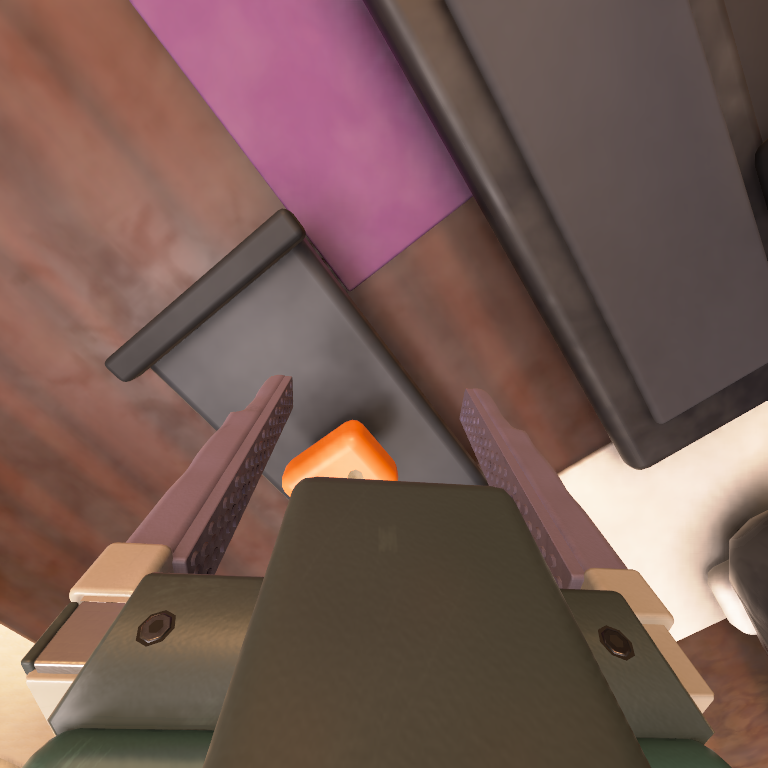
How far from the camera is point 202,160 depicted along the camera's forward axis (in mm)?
198

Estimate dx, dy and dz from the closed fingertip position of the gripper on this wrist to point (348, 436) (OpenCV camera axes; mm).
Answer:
(-16, 20, 13)

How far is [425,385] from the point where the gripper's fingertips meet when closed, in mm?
90

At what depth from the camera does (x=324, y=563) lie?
3.6 centimetres

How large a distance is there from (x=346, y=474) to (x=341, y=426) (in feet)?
0.085

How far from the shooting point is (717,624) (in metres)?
0.359

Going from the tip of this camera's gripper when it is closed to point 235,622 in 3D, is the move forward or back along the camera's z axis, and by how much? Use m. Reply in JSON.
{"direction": "back", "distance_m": 0.117}

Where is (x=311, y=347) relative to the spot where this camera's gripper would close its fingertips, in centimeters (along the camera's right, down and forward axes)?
(-4.0, -2.8, 3.7)

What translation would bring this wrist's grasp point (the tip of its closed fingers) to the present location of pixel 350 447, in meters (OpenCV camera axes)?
(-0.015, 0.026, 0.012)

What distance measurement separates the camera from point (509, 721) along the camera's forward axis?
26 mm

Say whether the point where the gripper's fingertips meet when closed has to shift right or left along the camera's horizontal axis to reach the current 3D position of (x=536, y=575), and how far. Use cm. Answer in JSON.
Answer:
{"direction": "right", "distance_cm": 1.9}

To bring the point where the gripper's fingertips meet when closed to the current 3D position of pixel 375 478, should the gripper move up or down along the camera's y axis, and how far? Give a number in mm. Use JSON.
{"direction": "down", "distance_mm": 43}

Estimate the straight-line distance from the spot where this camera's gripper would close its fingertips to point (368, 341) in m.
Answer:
0.050

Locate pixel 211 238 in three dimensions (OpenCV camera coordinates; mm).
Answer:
(-104, -88, 213)

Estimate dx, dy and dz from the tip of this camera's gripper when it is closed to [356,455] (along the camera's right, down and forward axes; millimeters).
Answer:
(-12, 30, 13)

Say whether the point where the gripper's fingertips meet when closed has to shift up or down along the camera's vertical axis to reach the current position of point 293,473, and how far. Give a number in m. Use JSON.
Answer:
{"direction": "down", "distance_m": 0.041}

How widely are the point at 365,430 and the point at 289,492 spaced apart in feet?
0.171

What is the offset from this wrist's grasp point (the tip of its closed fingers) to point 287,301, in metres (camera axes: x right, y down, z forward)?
(-0.051, -0.053, 0.027)

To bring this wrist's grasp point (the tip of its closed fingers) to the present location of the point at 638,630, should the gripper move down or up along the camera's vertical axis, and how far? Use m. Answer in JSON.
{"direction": "down", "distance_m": 0.032}

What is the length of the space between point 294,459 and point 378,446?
0.048 meters
